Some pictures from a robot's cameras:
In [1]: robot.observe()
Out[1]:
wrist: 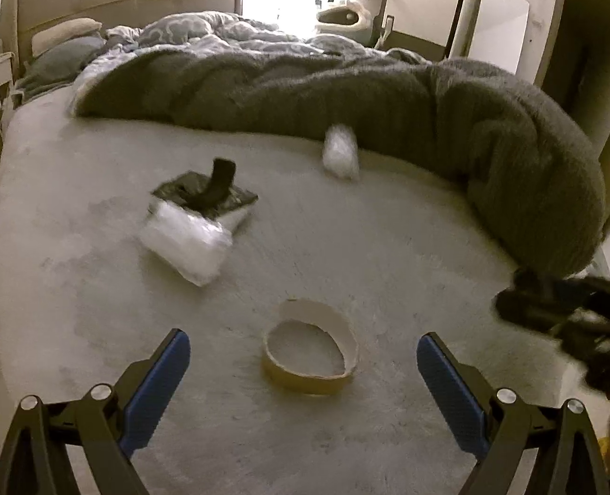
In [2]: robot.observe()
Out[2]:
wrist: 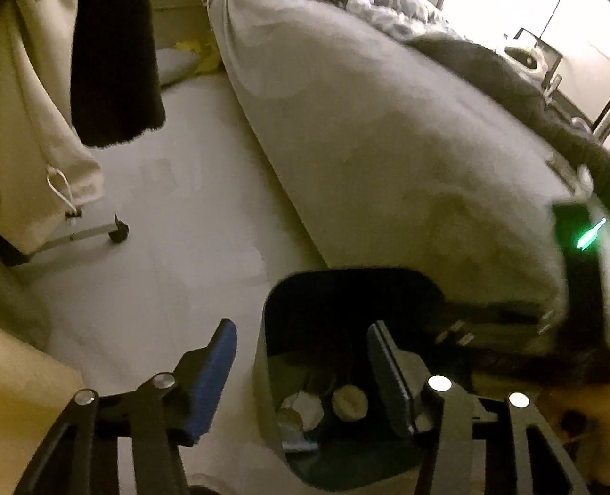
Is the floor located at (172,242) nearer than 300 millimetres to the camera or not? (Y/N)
N.
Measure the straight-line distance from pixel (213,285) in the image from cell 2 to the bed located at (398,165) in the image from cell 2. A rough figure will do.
That's roughly 408 millimetres.
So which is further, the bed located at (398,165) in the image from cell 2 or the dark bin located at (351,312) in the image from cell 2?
the dark bin
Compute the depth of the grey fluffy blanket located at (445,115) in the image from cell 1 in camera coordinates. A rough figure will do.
Its depth is about 257 millimetres.
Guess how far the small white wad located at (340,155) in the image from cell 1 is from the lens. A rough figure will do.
Somewhere near 275 millimetres.
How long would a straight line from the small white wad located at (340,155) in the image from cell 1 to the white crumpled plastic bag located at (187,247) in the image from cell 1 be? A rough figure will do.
The distance is about 180 millimetres.
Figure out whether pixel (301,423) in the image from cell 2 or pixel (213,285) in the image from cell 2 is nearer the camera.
Closer: pixel (301,423) in the image from cell 2
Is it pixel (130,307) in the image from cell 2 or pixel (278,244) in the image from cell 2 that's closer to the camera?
Pixel (130,307) in the image from cell 2 is in front.
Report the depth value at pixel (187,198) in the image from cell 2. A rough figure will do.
Around 661 millimetres.
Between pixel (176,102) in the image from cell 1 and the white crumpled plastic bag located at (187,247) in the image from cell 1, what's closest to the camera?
That's the white crumpled plastic bag located at (187,247) in the image from cell 1.
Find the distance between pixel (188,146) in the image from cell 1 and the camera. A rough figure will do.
Approximately 295 millimetres.
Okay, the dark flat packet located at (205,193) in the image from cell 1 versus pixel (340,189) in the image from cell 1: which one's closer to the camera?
The dark flat packet located at (205,193) in the image from cell 1, it seems.
